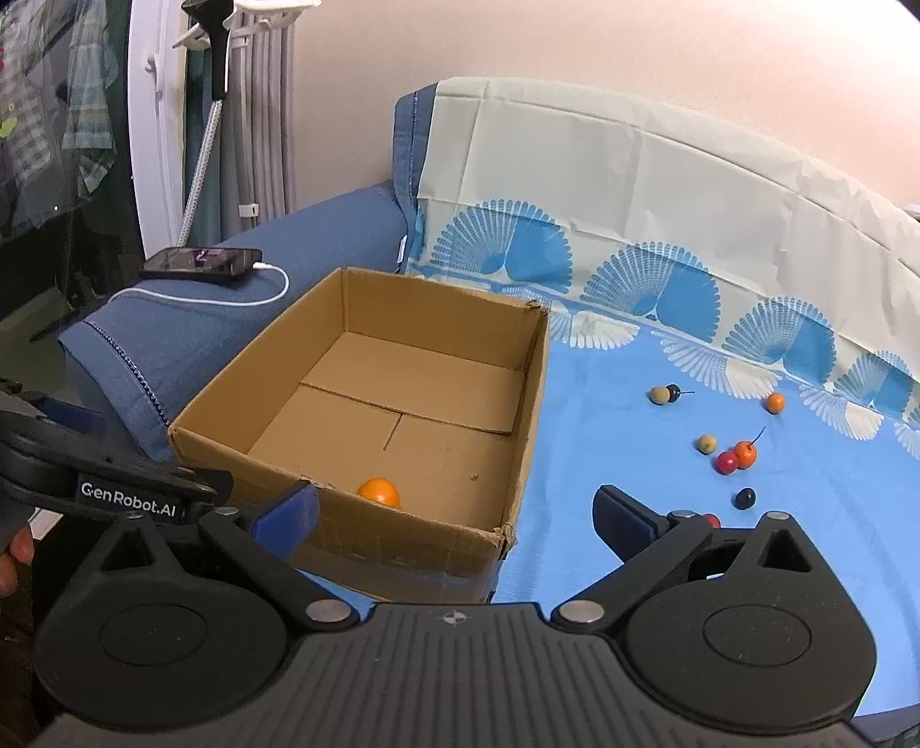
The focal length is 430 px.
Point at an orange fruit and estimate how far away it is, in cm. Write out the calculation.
Position in the image: (378, 487)
Edge pixels: (363, 484), (399, 496)
Apparent span = sqrt((399 - 363)^2 + (496 - 484)^2) = 38 px
Actual span: about 3.4 cm
Depth = focal length * actual span / apparent span = 430 * 3.4 / 38 = 38.5 cm
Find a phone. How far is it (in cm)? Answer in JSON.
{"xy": [193, 263], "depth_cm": 44.1}
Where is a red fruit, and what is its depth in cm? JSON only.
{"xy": [726, 463], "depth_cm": 47.7}
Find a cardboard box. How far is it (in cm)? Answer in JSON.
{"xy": [413, 382], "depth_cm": 54.0}
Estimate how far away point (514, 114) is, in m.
0.678
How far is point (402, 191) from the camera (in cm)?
79.0
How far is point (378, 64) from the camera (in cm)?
82.5
